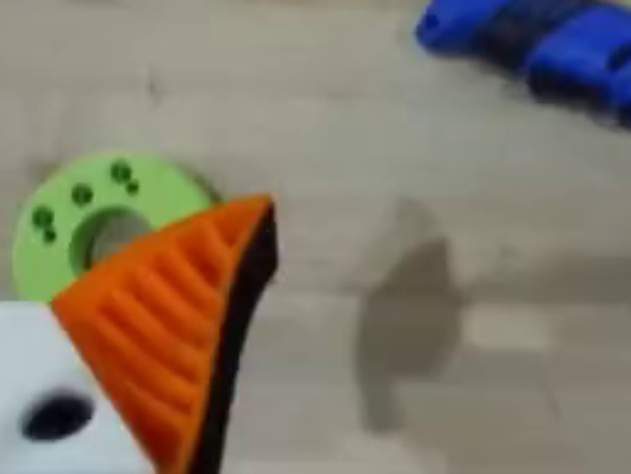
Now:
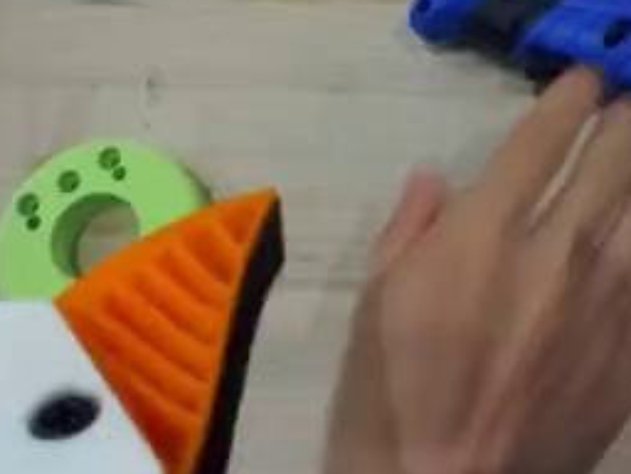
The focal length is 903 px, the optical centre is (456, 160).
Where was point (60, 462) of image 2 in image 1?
on the gripper
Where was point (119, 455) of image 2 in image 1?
on the gripper
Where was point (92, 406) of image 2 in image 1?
on the gripper
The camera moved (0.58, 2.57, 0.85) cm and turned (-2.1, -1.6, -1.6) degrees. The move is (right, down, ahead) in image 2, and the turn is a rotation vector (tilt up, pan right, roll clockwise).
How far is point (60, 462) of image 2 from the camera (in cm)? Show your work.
Match in image 1: it moves with the camera, so can't triangulate
Depth ~ 10.9 cm
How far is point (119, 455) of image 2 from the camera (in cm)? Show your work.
Match in image 1: it moves with the camera, so can't triangulate
Depth ~ 11.0 cm
